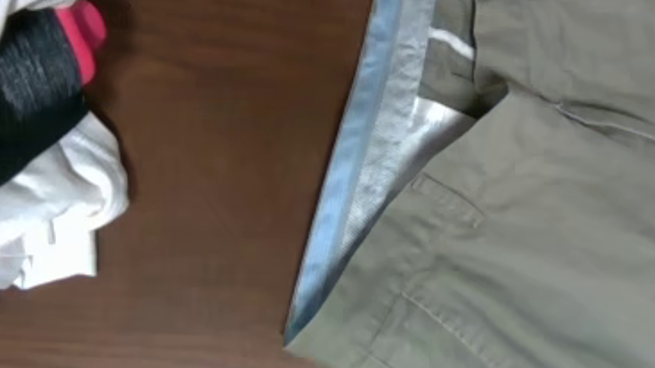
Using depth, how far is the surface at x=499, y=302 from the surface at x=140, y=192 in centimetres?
23.2
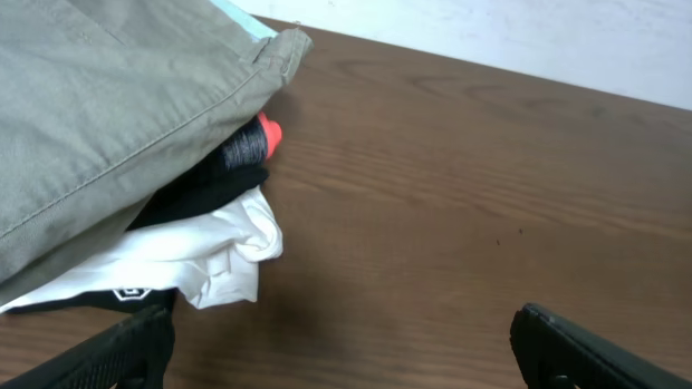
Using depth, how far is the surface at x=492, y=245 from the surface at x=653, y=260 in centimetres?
20.8
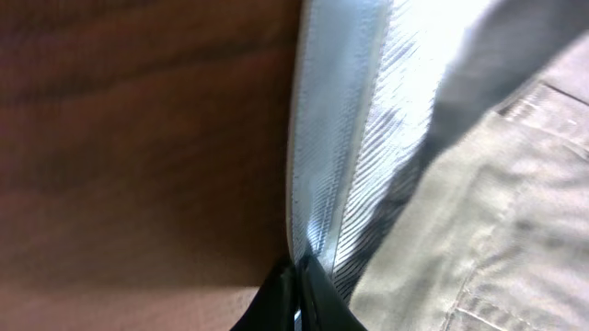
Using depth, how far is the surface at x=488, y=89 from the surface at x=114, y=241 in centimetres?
12.6
